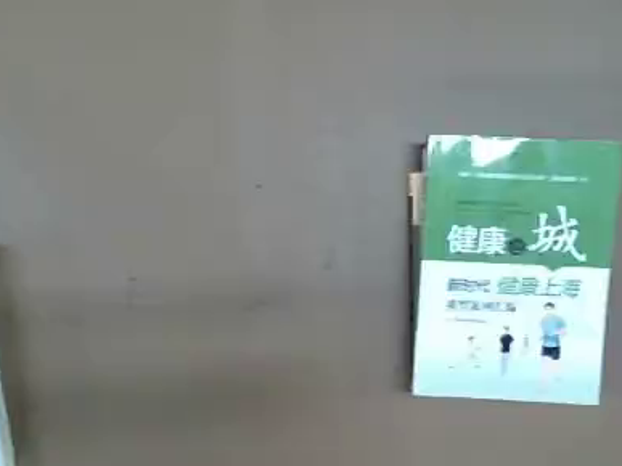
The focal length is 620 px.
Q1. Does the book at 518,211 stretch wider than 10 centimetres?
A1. Yes.

